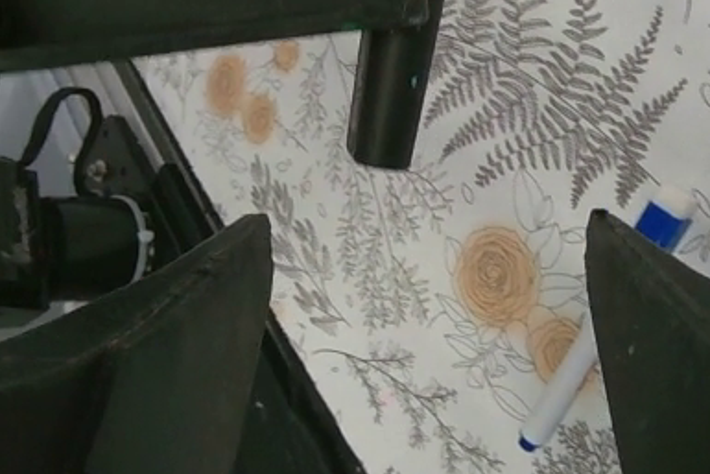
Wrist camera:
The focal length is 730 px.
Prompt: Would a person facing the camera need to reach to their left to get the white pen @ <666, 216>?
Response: Yes

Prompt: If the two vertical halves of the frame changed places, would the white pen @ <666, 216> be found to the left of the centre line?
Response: Yes

